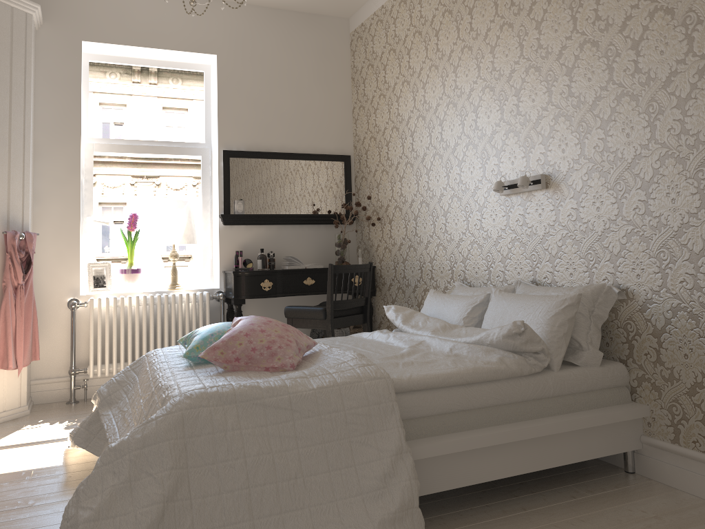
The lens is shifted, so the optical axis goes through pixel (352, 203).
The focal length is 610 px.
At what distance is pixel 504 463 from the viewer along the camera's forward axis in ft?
7.03

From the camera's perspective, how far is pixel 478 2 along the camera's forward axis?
345 centimetres

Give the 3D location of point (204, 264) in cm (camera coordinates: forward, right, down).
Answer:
(473, -116, 48)

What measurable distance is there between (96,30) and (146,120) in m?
0.73

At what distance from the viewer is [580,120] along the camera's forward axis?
2735 millimetres

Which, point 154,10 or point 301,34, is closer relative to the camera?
point 154,10

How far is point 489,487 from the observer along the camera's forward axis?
2336mm

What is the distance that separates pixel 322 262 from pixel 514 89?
7.50 ft

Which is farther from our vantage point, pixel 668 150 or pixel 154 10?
pixel 154 10

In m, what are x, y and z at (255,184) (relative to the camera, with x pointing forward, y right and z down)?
(4.70, -0.75, -0.14)

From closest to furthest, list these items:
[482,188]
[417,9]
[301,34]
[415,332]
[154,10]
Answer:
[415,332] < [482,188] < [417,9] < [154,10] < [301,34]

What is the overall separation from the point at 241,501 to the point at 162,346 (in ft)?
9.25

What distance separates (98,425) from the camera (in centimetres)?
267

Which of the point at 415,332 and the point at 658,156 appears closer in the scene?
the point at 658,156

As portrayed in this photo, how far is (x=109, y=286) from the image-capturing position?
4.29 m

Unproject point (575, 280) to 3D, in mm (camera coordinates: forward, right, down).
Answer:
(2759, 1011, 351)

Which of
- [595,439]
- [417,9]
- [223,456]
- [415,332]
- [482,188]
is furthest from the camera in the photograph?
[417,9]

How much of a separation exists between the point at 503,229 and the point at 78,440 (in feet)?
7.41

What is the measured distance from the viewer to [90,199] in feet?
14.6

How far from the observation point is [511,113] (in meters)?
3.18

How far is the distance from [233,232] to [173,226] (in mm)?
453

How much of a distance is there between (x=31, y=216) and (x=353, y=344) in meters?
2.40

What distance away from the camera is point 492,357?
232 centimetres
